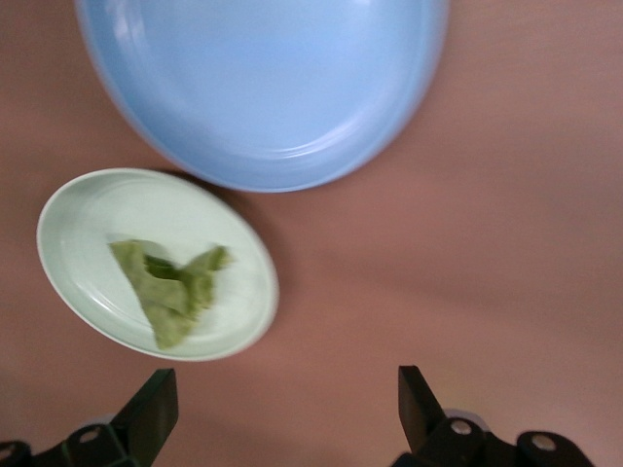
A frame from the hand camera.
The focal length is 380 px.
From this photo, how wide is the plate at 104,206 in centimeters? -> 19.8
